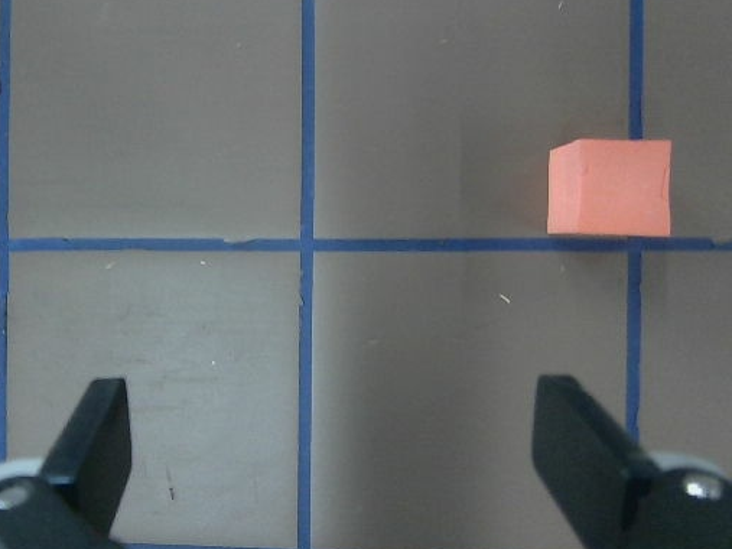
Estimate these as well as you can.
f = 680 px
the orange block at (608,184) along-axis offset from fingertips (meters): 0.295
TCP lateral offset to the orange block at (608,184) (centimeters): right 19.5
